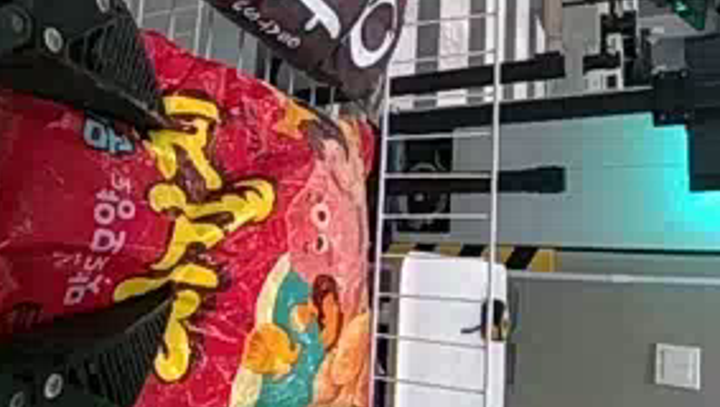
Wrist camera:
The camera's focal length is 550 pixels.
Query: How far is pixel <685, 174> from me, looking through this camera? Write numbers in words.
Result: one hundred seventy-eight centimetres
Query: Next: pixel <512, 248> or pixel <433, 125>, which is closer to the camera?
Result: pixel <433, 125>
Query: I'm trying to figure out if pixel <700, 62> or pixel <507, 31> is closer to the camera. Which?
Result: pixel <700, 62>
